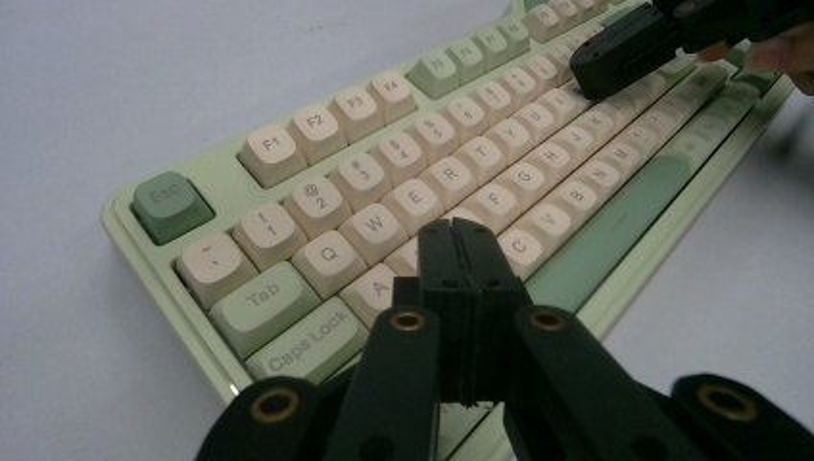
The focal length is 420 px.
Query: Which arrow key, right or left, moves a cursor on this image from the green spacebar at <561, 285> toward the green Esc key at <171, 208>?
Result: left
Query: Which of the green Esc key at <171, 208> or the green spacebar at <561, 285> could be slid right, as the camera sees it, without getting any closer to the other?
Result: the green spacebar
Query: Compared with the green Esc key at <171, 208>, does the green spacebar at <561, 285> have more room between it and the photo's bottom edge?
Result: no
